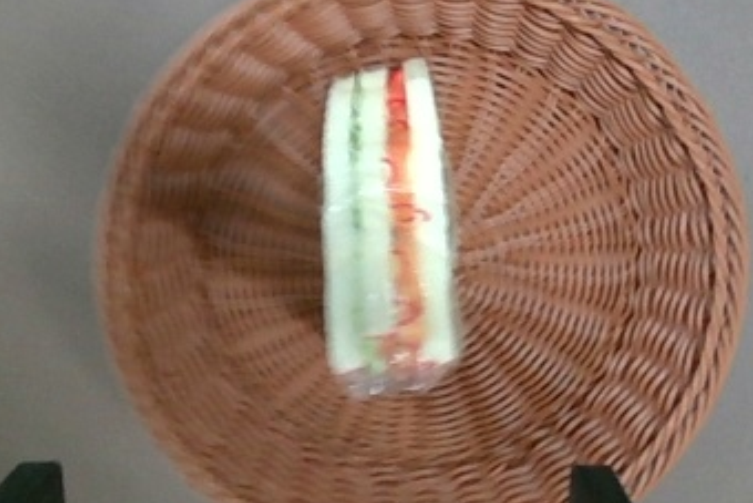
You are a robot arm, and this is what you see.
### Confirm or deny: the sandwich is wider than 2cm. Yes or no?
yes

### From the camera's point of view, is the sandwich or the basket farther away?
the basket

